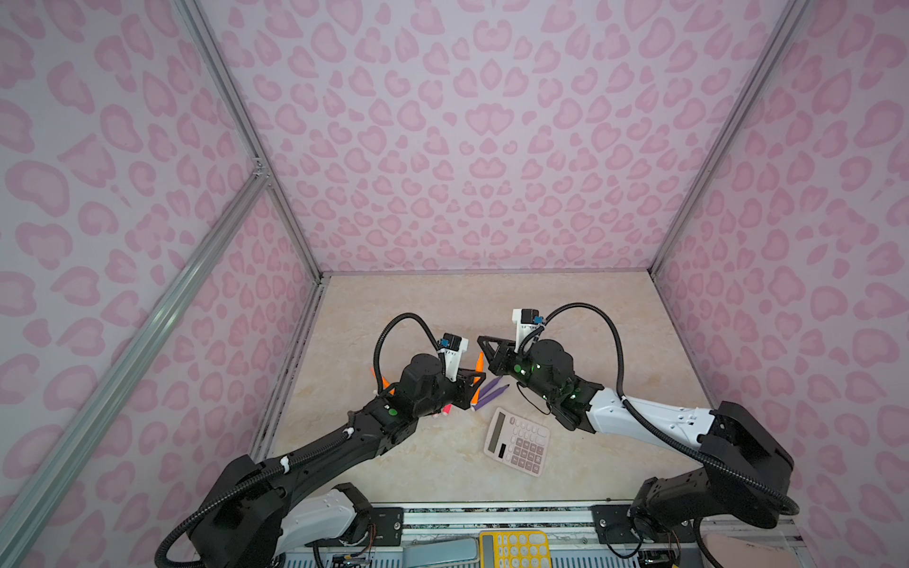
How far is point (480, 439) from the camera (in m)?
0.868
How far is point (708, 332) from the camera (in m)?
1.018
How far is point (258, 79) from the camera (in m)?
0.816
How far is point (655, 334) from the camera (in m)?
1.067
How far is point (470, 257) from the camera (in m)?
1.225
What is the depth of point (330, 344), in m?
1.058
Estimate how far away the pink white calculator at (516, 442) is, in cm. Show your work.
Edges: (506, 465), (526, 418)
True size ≈ 11.7 cm
Apparent size = √((526 - 506)² + (465 - 418)²) = 51 px
Focal length ≈ 350 px
Distance = focal length · true size / apparent size = 350 · 11.7 / 51 = 80.3 cm
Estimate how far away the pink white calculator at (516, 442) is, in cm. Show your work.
Edges: (487, 429), (546, 454)
True size ≈ 15.1 cm
Apparent size = √((546 - 487)² + (454 - 429)²) = 64 px
Distance = focal length · true size / apparent size = 350 · 15.1 / 64 = 82.6 cm
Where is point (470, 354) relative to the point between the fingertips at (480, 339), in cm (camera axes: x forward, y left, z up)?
-6.9, 2.2, -2.4
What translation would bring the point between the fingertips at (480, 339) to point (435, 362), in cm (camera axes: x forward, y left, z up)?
-15.1, 8.7, -2.6
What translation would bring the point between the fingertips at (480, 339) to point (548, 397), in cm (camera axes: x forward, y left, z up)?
-13.2, -12.2, -9.6
